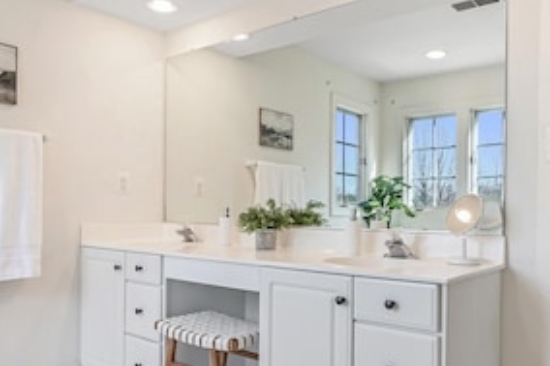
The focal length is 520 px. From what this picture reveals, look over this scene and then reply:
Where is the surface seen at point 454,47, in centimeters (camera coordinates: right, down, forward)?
(75, -56, 215)

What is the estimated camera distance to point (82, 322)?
2819 millimetres

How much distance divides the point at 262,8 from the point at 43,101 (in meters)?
1.21

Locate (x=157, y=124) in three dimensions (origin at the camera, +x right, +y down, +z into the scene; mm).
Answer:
(-697, -342, 3211)

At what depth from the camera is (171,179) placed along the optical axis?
3200mm

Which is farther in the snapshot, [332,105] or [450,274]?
[332,105]

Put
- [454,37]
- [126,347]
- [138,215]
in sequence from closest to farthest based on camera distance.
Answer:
[454,37] < [126,347] < [138,215]

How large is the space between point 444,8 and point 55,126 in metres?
1.99

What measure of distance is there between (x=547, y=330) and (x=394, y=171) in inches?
35.9

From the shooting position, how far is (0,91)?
102 inches

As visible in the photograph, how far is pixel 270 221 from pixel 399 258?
0.73m

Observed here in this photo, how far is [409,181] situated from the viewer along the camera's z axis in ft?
7.40

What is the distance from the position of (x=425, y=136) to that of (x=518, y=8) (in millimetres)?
617

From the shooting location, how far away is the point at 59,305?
278 centimetres

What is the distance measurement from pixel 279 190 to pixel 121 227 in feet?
3.20

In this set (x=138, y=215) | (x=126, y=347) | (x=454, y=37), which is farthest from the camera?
(x=138, y=215)

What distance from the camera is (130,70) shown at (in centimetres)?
310

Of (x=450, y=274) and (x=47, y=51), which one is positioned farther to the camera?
(x=47, y=51)

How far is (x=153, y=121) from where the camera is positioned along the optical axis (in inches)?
126

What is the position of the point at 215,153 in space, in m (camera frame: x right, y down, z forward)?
(-0.33, -0.16, 3.02)

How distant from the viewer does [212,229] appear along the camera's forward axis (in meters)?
2.96

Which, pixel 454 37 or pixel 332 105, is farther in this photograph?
pixel 332 105

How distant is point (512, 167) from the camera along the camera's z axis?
185 cm
